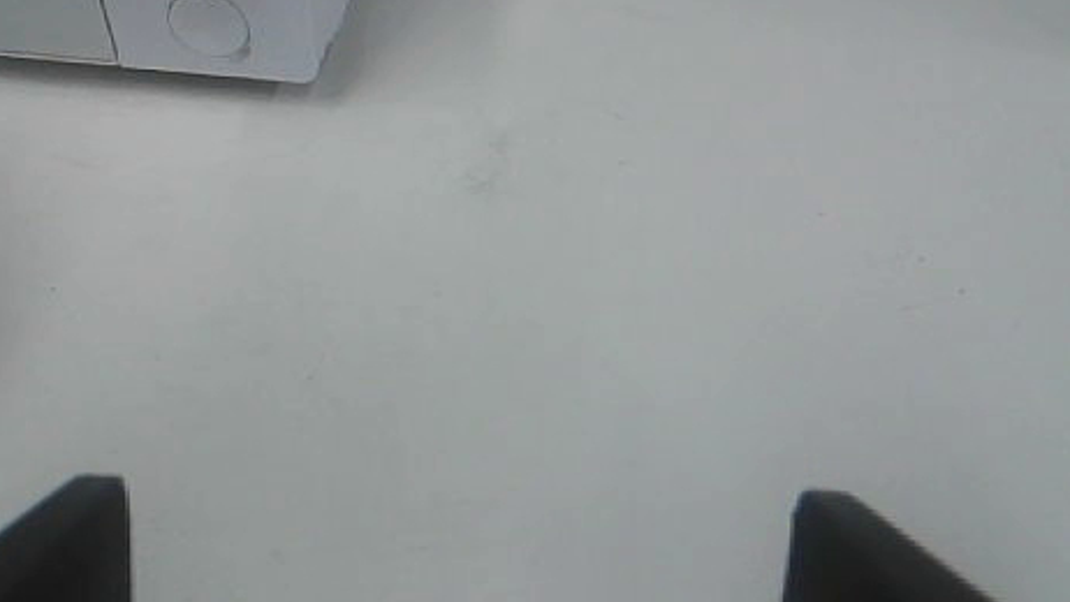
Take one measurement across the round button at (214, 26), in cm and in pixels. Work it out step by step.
Physical size ≈ 3.5 cm
Opposite edges: (171, 5), (246, 42)
Size in the image = √((246 - 171)² + (42 - 5)²) = 84 px
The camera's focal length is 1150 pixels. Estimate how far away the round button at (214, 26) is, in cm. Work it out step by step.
Distance from the camera = focal length × physical size / size in the image = 1150 × 3.5 / 84 = 47.9 cm
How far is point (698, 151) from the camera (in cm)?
51.6
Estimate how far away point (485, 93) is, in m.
0.543
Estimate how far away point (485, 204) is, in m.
0.492
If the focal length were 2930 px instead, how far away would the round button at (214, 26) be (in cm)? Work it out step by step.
Distance from the camera = focal length × physical size / size in the image = 2930 × 3.5 / 84 = 122.1 cm
